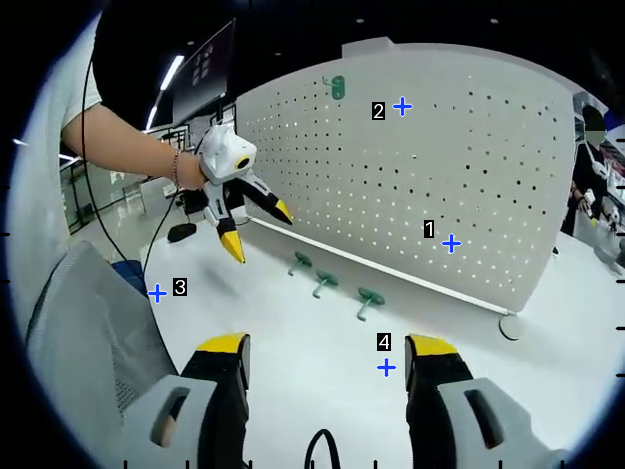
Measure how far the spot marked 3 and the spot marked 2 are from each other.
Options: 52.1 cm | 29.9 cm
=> 52.1 cm
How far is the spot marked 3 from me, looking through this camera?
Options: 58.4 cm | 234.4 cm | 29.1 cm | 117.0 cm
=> 29.1 cm
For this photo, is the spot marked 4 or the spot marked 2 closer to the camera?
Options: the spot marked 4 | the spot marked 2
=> the spot marked 4
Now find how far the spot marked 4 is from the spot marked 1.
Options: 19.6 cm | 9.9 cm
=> 19.6 cm
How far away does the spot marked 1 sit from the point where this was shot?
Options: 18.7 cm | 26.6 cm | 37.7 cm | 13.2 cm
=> 26.6 cm
